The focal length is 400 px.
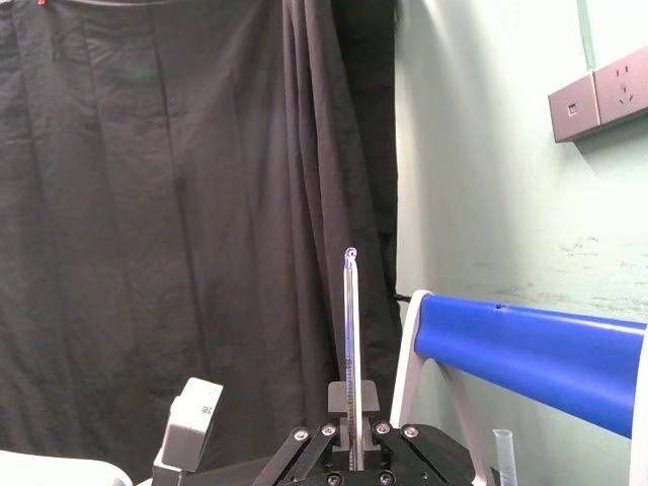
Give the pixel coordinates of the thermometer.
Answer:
[351, 335]

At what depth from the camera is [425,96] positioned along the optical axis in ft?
3.689

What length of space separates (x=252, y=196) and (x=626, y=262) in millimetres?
881

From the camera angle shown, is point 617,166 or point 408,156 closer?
point 617,166

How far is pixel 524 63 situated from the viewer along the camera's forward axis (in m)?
0.776

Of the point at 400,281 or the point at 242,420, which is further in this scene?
the point at 400,281

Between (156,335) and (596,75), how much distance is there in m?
1.150

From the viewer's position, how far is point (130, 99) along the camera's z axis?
1125 millimetres

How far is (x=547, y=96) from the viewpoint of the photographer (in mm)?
736

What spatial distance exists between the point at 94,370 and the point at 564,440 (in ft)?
3.806

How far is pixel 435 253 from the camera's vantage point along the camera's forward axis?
1.167 m

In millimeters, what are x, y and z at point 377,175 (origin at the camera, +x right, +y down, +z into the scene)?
(142, -213, 1154)

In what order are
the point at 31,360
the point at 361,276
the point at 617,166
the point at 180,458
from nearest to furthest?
the point at 180,458, the point at 617,166, the point at 361,276, the point at 31,360

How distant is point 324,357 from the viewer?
972mm

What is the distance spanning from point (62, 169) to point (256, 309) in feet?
2.201

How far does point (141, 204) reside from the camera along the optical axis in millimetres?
1121

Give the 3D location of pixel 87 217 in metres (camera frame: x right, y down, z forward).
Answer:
(-0.674, -0.091, 1.110)

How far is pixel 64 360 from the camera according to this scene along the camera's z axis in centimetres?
109.7
